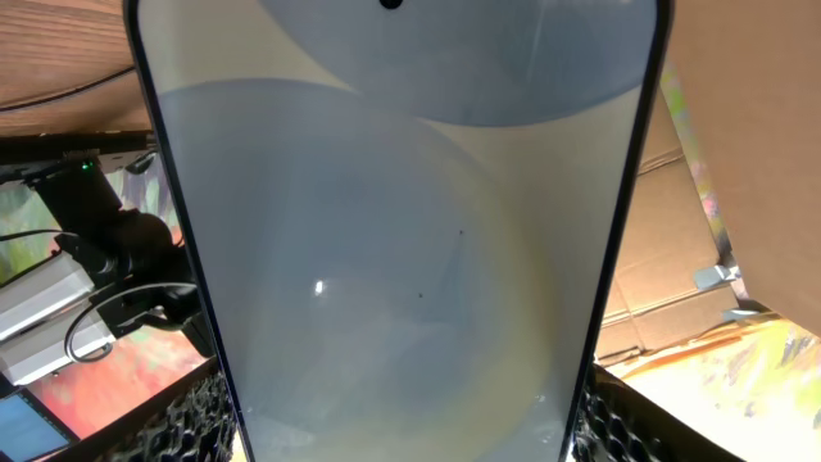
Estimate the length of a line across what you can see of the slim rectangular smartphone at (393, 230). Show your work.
True size ≈ 7.4 cm
Edges: (184, 230), (622, 230)
Size in pixels = 622 - 184 = 438 px
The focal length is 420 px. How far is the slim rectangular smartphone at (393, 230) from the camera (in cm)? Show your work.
Depth = focal length · true size / size in pixels = 420 · 7.4 / 438 = 7.1 cm
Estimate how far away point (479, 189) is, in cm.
6.7
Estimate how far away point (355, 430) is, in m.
0.09
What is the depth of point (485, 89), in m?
0.06
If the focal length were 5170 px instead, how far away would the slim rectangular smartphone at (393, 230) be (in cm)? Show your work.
Depth = focal length · true size / size in pixels = 5170 · 7.4 / 438 = 87.3 cm
